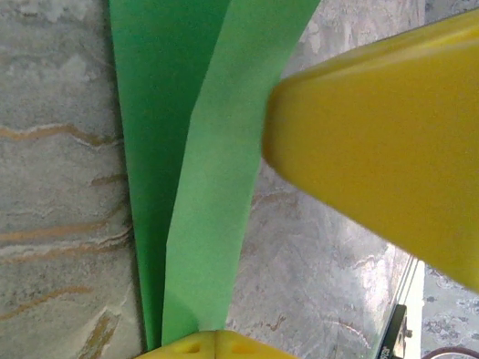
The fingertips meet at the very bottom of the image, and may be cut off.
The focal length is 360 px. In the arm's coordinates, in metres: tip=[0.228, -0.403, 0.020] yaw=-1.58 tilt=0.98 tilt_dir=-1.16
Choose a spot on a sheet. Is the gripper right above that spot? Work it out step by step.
Sheet: pixel (203, 180)
Where the gripper would land: (188, 343)
Gap right in the picture ≈ -0.004 m
Gap up in the picture ≈ 0.044 m
Picture right, in the arm's axes = (cos(yaw), sin(yaw)) = (cos(-1.58), sin(-1.58)) = (-0.009, -1.000)
Picture up, in the arm's axes = (-sin(yaw), cos(yaw)) = (1.000, -0.009)
Move = gap right × picture right + gap up × picture up = -0.004 × (-0.009, -1.000) + 0.044 × (1.000, -0.009) = (0.044, 0.004) m
Target = tip + move = (0.228, -0.403) + (0.044, 0.004) = (0.272, -0.399) m
Distance to move = √(0.044² + 0.004²) = 0.044 m
Lined up (within 0.02 m)? 0.044 ≥ 0.02, so no
